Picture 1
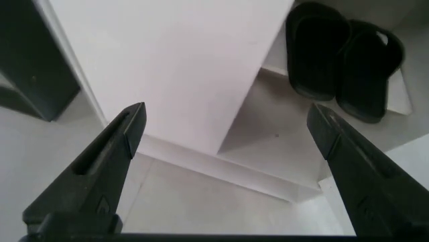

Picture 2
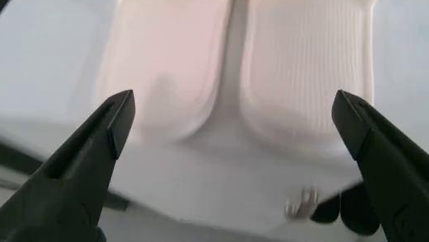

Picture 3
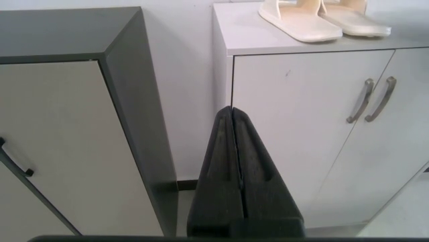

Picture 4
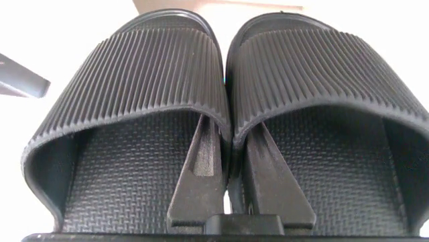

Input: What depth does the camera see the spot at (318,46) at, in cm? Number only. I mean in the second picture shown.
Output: 22.4
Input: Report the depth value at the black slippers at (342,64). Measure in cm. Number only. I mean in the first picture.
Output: 37.1
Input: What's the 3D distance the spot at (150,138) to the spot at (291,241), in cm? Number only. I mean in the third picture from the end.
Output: 73.2
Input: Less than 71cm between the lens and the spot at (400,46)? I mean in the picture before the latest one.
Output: yes
